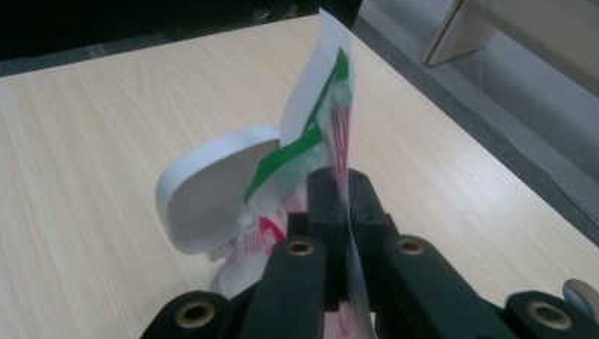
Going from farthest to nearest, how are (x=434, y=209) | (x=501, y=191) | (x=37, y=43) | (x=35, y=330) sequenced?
(x=37, y=43) > (x=501, y=191) > (x=434, y=209) > (x=35, y=330)

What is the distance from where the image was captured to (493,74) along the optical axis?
1.772 metres

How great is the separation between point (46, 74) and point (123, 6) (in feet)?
0.685

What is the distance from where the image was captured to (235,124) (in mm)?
387

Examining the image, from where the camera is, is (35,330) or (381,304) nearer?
(381,304)

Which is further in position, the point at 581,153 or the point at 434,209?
the point at 581,153

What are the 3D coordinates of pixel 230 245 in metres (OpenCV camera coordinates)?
(-0.041, 0.046, 0.197)

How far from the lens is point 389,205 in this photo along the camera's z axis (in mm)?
361

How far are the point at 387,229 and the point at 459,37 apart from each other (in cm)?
183.6

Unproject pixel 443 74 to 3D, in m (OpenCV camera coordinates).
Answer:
(0.745, -0.487, 1.680)

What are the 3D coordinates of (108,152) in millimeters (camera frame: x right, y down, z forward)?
(-195, -18, 335)

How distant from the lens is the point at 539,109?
5.464 ft

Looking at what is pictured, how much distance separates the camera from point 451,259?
0.336 metres

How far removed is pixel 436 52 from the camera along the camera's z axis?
159.6 centimetres

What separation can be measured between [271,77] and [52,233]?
300mm

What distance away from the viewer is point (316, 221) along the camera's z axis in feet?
0.261

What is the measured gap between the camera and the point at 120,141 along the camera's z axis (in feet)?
1.132

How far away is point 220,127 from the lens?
0.381 meters

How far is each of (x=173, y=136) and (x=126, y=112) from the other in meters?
0.062

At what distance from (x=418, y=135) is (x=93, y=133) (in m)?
0.385

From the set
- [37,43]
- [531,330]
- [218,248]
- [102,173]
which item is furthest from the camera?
[37,43]

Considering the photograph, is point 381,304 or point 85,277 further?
point 85,277

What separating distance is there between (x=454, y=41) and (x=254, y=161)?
5.837ft
